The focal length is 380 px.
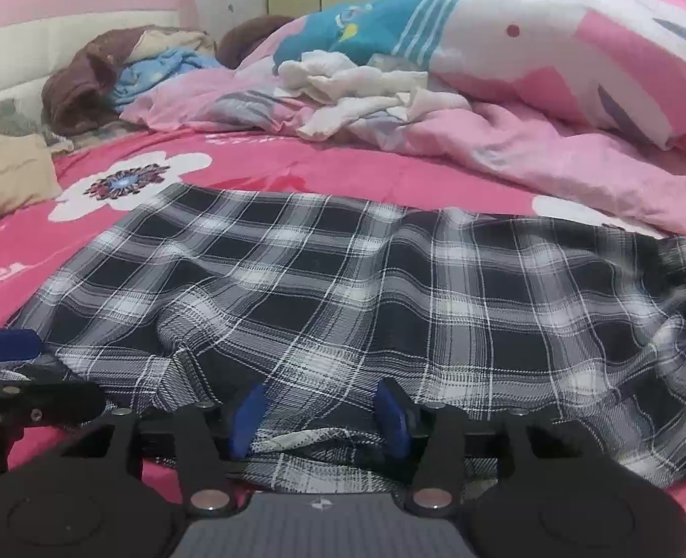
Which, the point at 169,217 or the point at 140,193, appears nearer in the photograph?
the point at 169,217

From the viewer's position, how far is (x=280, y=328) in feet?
0.616

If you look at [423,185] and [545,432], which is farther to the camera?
[423,185]

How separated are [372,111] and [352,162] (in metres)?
0.134

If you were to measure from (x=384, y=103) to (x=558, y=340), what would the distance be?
0.477 meters

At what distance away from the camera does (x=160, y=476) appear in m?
0.111

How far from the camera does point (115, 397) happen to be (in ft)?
0.451

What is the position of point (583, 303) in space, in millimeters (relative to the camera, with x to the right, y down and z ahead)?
(147, 13, 198)

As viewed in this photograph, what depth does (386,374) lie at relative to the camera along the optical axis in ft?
0.522

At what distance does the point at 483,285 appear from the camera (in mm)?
223

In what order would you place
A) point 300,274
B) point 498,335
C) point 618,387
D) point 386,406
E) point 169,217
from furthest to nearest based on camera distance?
point 169,217
point 300,274
point 498,335
point 618,387
point 386,406

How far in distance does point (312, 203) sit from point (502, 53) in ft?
1.409

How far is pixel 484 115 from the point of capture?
52.2 centimetres

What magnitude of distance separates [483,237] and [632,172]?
1.007 ft

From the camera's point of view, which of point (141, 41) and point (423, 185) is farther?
point (141, 41)

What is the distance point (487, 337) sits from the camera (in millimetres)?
184

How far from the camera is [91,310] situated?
0.191 m

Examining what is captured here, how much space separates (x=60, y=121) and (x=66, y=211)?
0.498 m

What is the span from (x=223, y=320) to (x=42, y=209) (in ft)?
1.356

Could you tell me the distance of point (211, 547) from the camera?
4.2 cm

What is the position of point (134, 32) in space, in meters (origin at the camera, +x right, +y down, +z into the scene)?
(-0.591, -0.732, 0.815)

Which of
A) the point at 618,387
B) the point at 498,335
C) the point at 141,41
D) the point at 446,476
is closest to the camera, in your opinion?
the point at 446,476

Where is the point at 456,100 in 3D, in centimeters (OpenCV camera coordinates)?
(17.3, -26.9, 51.2)
